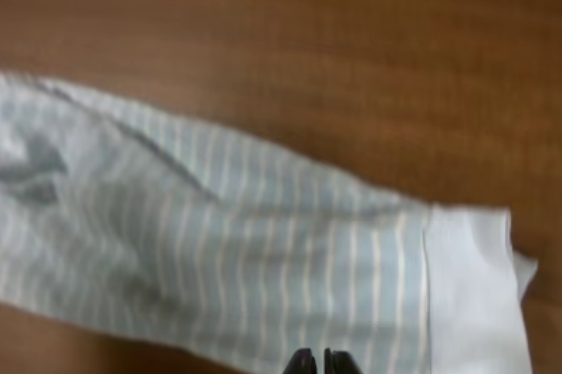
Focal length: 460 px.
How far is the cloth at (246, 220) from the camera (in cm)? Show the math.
Physical size ≈ 10.3 cm
Opposite edges: (207, 358), (269, 143)
Size in the image = √((269 − 207)² + (358 − 143)²) = 224 px
Distance = focal length × physical size / size in the image = 460 × 10.3 / 224 = 21.2 cm
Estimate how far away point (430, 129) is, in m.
0.203
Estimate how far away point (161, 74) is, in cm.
23.7
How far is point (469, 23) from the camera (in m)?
0.208
